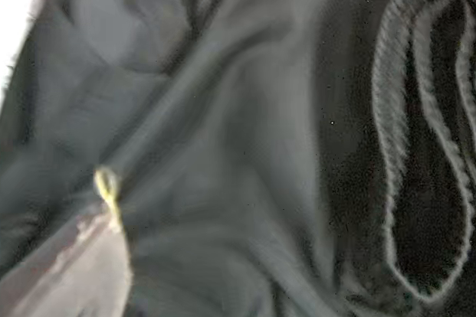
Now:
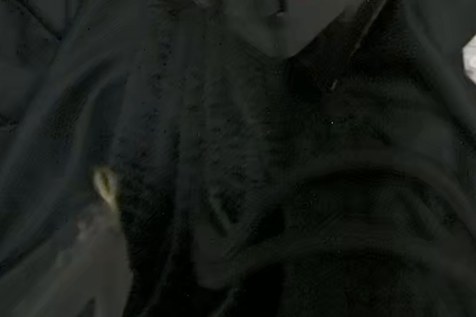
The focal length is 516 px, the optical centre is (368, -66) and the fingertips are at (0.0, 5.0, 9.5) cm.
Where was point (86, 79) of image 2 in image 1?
[237, 49]
